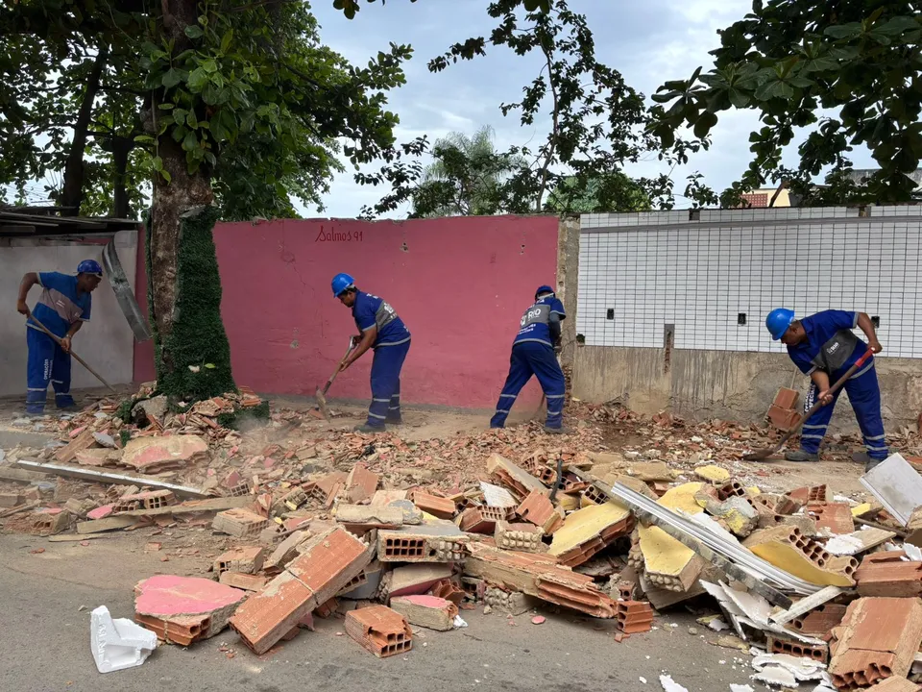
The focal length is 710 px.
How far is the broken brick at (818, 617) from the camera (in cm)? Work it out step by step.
Edge pixels: (794, 630), (846, 605)
Actual size ≈ 27.1 cm
Size in pixels = √((846 − 794)² + (630 − 605)²) = 58 px
Depth = focal length × actual size ÷ size in pixels = 710 × 27.1 ÷ 58 = 331.7 cm
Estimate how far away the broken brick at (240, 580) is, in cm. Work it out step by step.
Edge pixels: (218, 578), (266, 584)
Actual size ≈ 24.9 cm
Size in pixels = √((266 − 218)² + (584 − 578)²) = 48 px
Depth = focal length × actual size ÷ size in pixels = 710 × 24.9 ÷ 48 = 368.3 cm
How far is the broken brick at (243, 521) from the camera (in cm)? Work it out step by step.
Edge pixels: (215, 514), (265, 528)
Actual size ≈ 33.9 cm
Size in pixels = √((265 − 215)² + (528 − 514)²) = 52 px
Depth = focal length × actual size ÷ size in pixels = 710 × 33.9 ÷ 52 = 462.9 cm
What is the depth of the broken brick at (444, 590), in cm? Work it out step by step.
Edge pixels: (432, 584), (464, 598)
Actual size ≈ 17.7 cm
Size in pixels = √((464 − 432)² + (598 − 584)²) = 35 px
Depth = focal length × actual size ÷ size in pixels = 710 × 17.7 ÷ 35 = 359.1 cm
